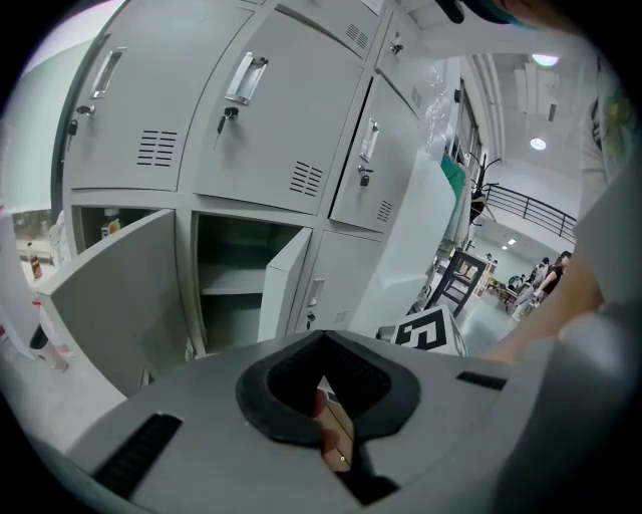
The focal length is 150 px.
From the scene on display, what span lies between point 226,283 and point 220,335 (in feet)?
0.639

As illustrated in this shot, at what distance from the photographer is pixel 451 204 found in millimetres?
661

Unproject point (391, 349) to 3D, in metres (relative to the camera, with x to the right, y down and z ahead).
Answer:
(0.040, 0.053, 0.073)

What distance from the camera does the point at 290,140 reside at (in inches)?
9.58

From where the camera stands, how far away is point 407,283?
0.664m

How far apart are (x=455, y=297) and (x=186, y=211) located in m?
2.418

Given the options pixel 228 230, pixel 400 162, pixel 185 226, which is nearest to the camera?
pixel 185 226

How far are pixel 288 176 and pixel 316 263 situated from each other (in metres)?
0.232

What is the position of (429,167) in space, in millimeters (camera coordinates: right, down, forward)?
(386, -319, 427)

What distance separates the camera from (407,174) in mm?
449

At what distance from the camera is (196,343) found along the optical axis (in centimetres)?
31.5

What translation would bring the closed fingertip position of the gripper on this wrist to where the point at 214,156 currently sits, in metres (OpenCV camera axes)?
(-0.183, -0.217, 0.079)

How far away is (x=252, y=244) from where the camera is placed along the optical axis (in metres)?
0.639

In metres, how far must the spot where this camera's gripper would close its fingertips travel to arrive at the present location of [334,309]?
0.474

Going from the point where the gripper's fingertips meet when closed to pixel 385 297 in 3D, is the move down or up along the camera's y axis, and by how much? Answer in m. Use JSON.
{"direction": "down", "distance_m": 0.119}

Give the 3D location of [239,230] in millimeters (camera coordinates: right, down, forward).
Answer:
(-347, -109, 586)

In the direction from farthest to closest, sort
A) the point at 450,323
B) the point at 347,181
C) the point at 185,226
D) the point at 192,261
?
the point at 347,181
the point at 192,261
the point at 185,226
the point at 450,323

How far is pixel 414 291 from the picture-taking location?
789 mm

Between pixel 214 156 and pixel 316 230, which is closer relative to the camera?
pixel 214 156

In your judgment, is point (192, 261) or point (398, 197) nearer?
point (192, 261)

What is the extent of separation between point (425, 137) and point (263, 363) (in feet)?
2.528

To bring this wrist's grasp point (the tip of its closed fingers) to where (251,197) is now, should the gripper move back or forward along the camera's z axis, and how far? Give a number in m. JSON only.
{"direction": "forward", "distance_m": 0.145}

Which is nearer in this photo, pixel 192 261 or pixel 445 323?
pixel 445 323

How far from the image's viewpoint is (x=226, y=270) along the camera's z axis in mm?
425

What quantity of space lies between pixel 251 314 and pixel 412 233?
0.729m

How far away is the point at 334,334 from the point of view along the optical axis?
98 millimetres

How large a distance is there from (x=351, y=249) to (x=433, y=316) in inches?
13.93
